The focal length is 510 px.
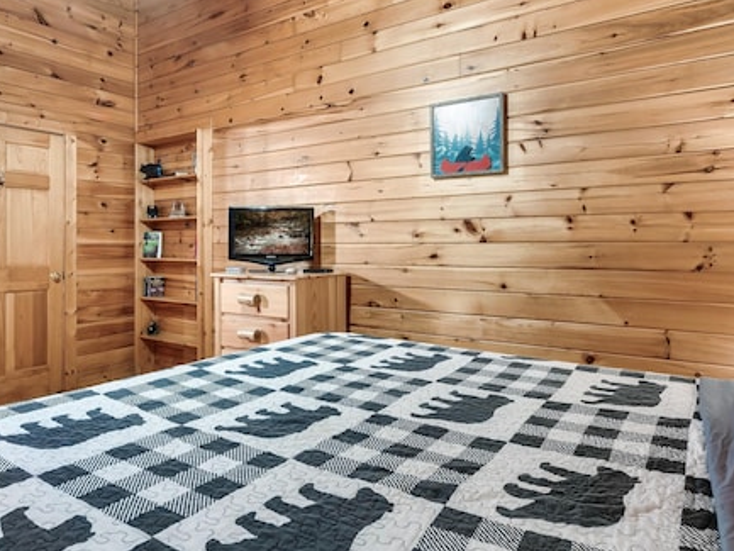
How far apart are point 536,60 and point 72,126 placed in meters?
3.37

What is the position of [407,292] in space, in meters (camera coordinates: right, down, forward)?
(0.24, 0.10, 3.03)

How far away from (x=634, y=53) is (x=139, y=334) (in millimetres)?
4051

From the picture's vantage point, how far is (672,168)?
227cm

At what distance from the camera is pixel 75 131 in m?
3.87

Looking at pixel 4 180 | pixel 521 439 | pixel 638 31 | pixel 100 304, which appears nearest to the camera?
pixel 521 439

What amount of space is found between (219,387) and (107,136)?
345 cm

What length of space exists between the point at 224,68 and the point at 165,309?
205 cm

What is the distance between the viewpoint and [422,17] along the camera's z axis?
113 inches

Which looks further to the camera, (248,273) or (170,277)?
(170,277)

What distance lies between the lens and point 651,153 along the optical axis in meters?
2.31

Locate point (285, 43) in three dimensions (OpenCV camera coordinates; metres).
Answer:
(-0.56, -1.58, 3.43)

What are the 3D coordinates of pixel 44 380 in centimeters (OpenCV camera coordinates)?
(-238, 77, 375)

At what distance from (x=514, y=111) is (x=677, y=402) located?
1.71 metres

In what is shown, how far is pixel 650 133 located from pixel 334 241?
1.84m

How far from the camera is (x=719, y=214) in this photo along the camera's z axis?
2.19 meters

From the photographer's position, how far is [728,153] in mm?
2162

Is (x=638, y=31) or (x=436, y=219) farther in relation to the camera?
(x=436, y=219)

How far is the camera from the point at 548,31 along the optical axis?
2.51m

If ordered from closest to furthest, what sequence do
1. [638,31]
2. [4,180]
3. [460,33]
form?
1. [638,31]
2. [460,33]
3. [4,180]

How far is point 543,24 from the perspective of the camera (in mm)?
2523

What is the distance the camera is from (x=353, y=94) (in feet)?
10.3
